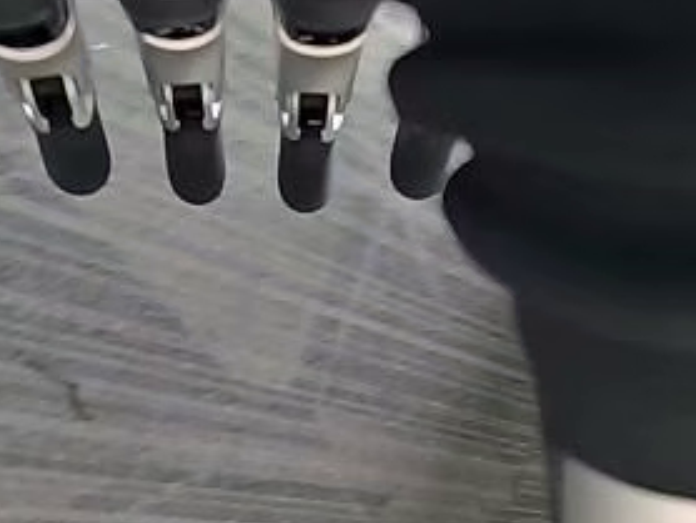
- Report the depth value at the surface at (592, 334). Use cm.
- The surface at (592, 334) sits about 7.0 centimetres away.
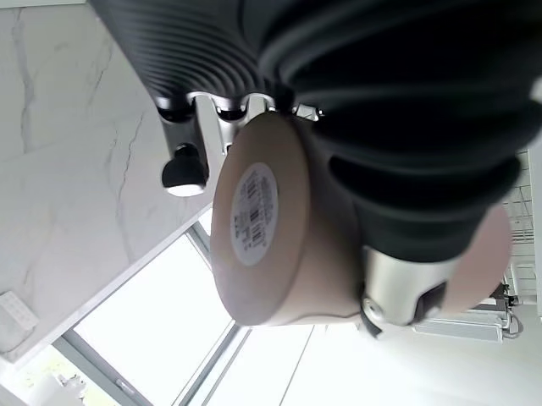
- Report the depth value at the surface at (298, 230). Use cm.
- The surface at (298, 230) sits about 9.3 centimetres away.
